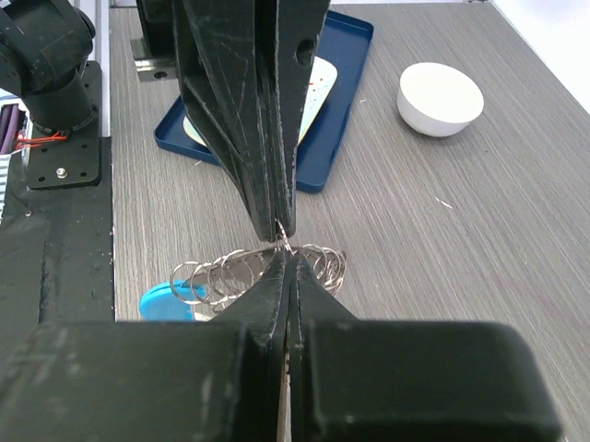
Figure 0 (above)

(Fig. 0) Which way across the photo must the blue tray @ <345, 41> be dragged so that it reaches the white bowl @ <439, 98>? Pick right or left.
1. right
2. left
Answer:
1
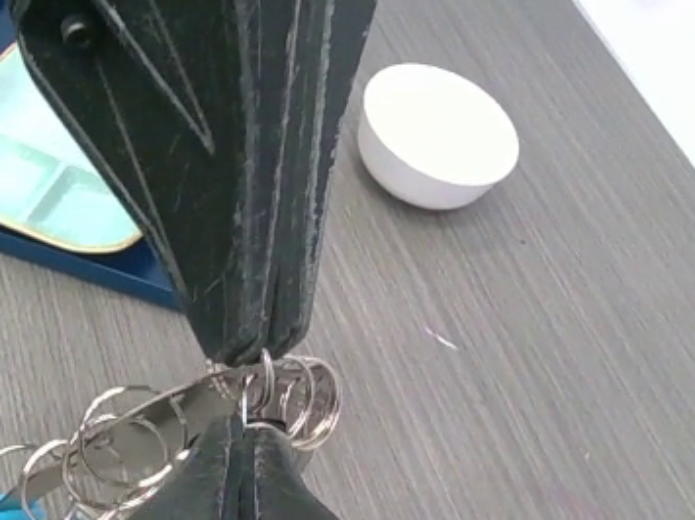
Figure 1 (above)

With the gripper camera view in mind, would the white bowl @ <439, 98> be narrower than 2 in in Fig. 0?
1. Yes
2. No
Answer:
2
